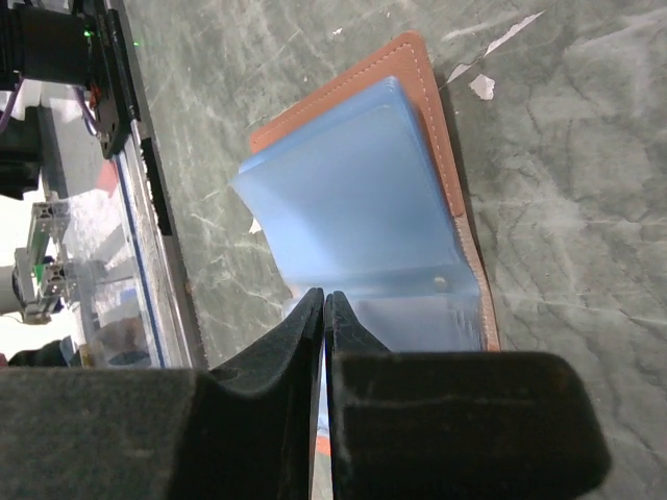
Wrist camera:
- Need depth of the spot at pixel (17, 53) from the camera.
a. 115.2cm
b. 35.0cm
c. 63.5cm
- b
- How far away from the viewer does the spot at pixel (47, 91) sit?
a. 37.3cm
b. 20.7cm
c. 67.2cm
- c
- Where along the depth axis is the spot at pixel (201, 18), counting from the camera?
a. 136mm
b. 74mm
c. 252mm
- c
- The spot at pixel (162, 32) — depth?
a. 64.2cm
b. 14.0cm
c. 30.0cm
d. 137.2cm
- c
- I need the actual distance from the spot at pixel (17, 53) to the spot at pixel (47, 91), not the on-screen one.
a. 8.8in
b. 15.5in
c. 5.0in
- b
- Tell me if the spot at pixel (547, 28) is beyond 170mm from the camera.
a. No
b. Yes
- a
